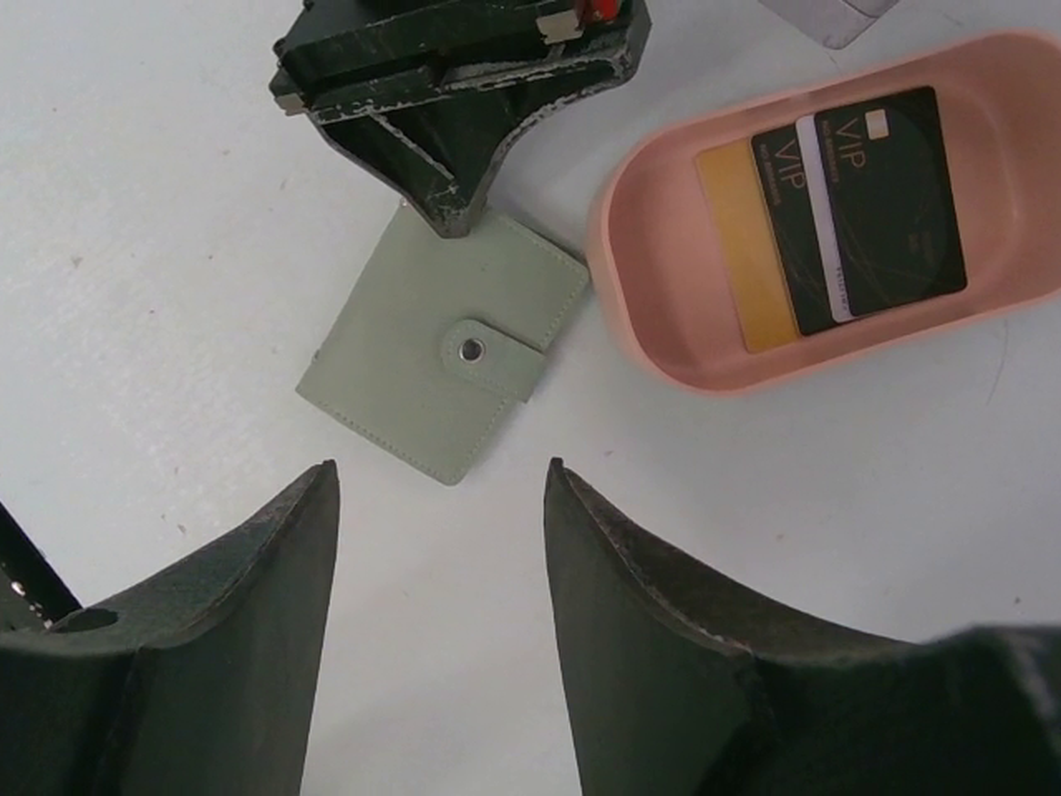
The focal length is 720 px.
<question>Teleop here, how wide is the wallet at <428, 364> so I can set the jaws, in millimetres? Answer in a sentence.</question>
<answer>The real width of the wallet at <428, 364> is roughly 82 millimetres.</answer>
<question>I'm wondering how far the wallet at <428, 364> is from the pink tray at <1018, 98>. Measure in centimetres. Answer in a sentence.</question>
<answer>Taking depth into account, the pink tray at <1018, 98> and the wallet at <428, 364> are 25.3 centimetres apart.</answer>
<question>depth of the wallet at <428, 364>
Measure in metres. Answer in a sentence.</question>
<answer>The wallet at <428, 364> lies at roughly 0.288 metres from the camera.</answer>
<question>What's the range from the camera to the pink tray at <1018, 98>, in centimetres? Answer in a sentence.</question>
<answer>In camera coordinates, the pink tray at <1018, 98> has a depth of 27.6 centimetres.</answer>
